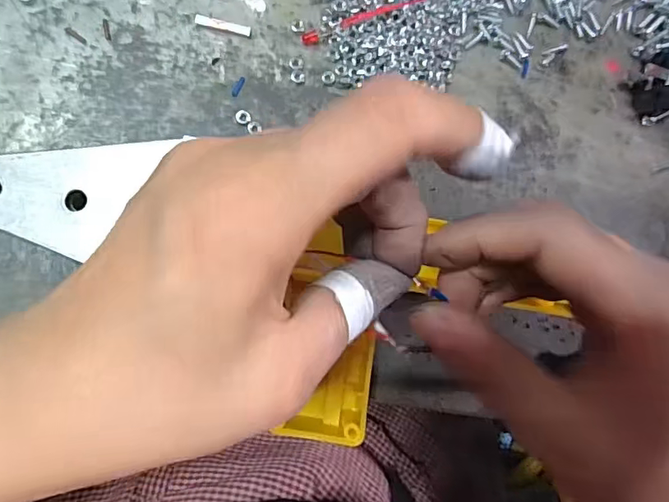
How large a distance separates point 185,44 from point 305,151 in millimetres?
169

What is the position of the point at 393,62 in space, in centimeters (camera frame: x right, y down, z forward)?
(3.0, -9.8, 25.5)

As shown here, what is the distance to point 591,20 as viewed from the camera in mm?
288

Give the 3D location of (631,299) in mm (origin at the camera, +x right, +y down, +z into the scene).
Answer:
(77, 12, 139)

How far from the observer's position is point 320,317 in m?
0.137

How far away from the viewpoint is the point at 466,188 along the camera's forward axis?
0.269 m

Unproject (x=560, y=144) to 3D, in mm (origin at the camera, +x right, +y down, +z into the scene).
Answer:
(123, -60, 284)

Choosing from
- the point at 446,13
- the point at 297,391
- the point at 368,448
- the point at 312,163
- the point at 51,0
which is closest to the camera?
the point at 312,163

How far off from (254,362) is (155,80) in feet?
0.554

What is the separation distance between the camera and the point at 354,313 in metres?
0.143

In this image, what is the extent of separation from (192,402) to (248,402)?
0.54 inches

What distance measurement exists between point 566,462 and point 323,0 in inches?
8.82

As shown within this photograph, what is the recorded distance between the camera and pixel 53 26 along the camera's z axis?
8.55 inches

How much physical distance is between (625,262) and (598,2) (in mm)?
218

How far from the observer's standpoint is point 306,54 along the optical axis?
249 millimetres

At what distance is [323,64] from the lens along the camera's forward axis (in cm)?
25.0

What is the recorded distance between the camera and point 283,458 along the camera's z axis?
1.153ft

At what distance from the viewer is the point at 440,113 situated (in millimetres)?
106

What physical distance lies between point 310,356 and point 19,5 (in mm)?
216

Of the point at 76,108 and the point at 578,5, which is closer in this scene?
the point at 76,108

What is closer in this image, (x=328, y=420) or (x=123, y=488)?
(x=328, y=420)

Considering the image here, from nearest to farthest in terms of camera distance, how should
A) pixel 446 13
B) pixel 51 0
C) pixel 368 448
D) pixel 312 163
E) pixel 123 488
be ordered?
pixel 312 163 < pixel 51 0 < pixel 446 13 < pixel 123 488 < pixel 368 448

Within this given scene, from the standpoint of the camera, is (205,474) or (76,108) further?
(205,474)
